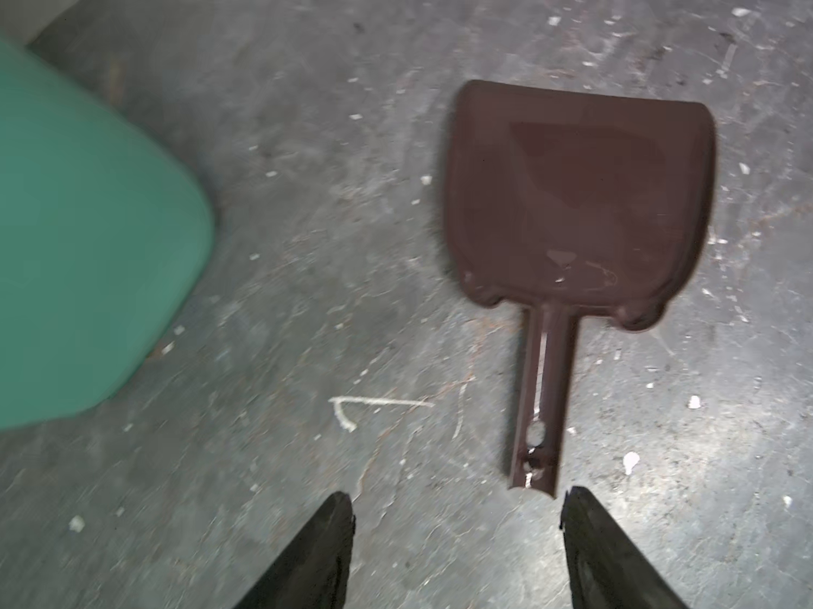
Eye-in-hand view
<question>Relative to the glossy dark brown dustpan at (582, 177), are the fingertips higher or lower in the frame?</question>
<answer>lower</answer>
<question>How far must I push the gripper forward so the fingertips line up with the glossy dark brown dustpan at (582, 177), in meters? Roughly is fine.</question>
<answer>0.19</answer>
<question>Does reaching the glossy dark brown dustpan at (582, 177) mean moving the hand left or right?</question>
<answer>right</answer>
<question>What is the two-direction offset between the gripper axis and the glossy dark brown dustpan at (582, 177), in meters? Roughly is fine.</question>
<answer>right: 0.09 and up: 0.05</answer>
